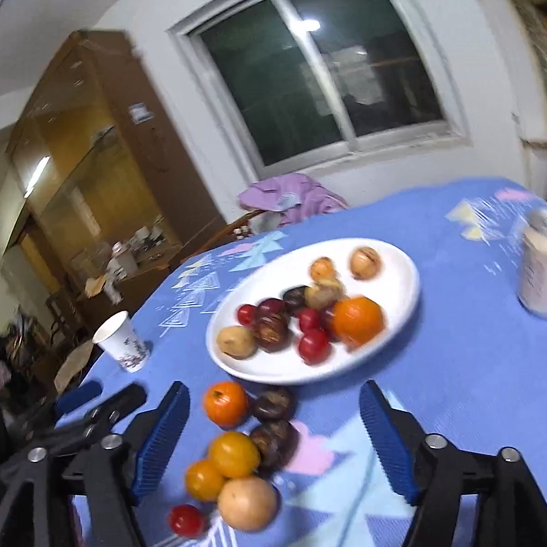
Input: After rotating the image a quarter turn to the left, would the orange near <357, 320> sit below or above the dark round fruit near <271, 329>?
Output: above
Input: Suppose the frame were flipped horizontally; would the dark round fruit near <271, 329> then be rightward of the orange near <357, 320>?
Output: yes
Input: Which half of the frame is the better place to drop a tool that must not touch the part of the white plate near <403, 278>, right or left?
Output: left
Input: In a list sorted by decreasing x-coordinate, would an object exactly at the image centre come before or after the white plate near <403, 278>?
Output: after
